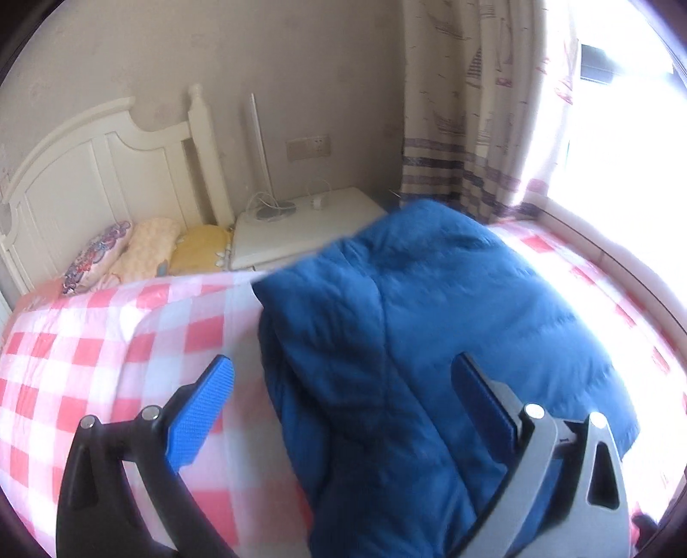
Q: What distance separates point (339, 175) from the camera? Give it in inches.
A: It's about 40.0 in away.
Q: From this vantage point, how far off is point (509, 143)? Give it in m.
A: The camera is 0.376 m from point (509, 143).
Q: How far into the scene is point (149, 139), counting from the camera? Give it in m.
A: The depth is 0.655 m.
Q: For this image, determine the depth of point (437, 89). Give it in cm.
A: It's 61.4 cm away.
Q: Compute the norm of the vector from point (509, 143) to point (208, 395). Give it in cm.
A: roughly 56.0 cm
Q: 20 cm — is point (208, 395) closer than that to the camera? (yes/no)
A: yes
